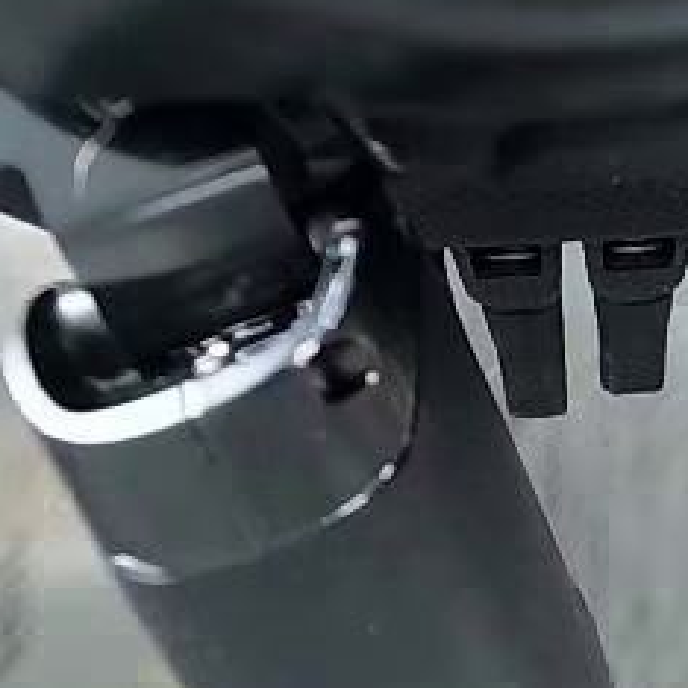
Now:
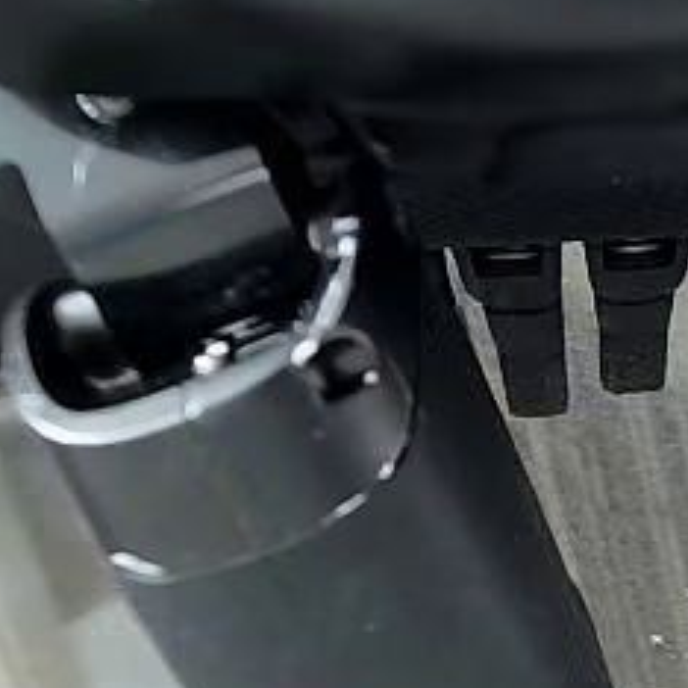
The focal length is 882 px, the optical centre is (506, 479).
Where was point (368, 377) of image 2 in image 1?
on the gripper
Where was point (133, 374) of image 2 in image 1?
on the gripper
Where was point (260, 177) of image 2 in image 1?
on the gripper
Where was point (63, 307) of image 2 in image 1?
on the gripper
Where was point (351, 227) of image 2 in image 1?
on the gripper
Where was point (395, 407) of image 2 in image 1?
on the gripper
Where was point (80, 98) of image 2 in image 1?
on the gripper
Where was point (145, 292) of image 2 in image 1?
on the gripper
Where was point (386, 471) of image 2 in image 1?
on the gripper
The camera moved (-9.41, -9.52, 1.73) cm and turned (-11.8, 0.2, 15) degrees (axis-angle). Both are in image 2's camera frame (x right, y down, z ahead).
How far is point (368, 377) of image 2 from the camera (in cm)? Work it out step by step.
In image 1: it moves with the camera, so can't triangulate
Estimated depth ≈ 6.6 cm
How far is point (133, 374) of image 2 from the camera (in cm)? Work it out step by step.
In image 1: it moves with the camera, so can't triangulate
Estimated depth ≈ 6.9 cm
